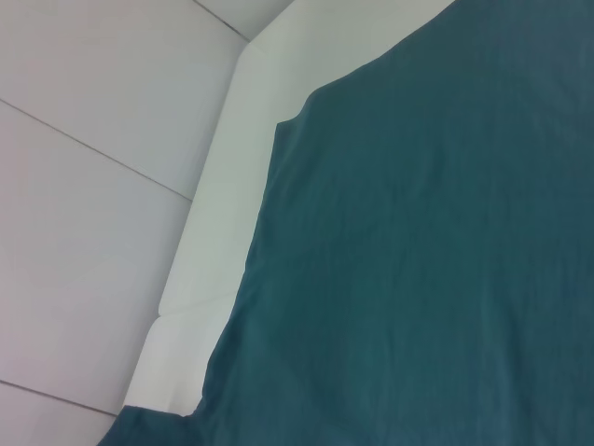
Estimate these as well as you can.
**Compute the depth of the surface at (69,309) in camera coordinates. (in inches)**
Somewhere near 33.5 in.

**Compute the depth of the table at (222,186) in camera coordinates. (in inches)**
Somewhere near 36.2 in.

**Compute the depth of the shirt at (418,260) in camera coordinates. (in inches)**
Somewhere near 18.4 in.

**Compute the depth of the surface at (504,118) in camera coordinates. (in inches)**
Somewhere near 18.2 in.

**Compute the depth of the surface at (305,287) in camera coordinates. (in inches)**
Somewhere near 23.1 in.

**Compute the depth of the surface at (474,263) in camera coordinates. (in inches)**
Somewhere near 16.5 in.

